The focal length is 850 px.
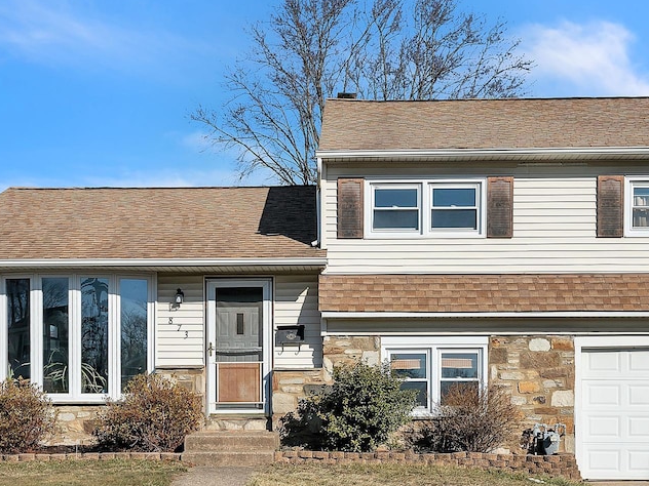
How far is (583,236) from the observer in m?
13.9

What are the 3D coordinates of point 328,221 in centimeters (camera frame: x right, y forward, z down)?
(6, 1390, -34)

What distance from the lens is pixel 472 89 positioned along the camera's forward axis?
87.1 feet

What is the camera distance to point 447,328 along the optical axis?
13324 millimetres

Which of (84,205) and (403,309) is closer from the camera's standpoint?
(403,309)

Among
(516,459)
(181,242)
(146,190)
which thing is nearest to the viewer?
(516,459)

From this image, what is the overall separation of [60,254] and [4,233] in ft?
5.44

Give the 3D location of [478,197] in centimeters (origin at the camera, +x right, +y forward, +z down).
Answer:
(252, 1397, -75)

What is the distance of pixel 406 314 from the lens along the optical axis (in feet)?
42.7

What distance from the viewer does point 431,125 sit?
1528 cm

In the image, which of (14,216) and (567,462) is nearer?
(567,462)

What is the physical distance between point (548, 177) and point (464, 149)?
1515 millimetres

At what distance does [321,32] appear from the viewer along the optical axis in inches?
1035

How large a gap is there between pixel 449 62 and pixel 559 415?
15694 millimetres

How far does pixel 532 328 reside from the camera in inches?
522

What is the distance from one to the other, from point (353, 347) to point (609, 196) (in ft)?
15.9

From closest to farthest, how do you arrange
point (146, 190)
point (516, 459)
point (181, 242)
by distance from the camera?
point (516, 459), point (181, 242), point (146, 190)

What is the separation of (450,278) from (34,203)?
811 centimetres

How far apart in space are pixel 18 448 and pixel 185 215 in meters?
5.25

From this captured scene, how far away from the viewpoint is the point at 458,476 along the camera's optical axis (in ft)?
36.3

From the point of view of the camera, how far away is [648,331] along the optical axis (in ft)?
43.7

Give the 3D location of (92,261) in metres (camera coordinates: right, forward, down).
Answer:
(-3.63, 13.23, 0.30)

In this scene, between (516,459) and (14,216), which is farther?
(14,216)
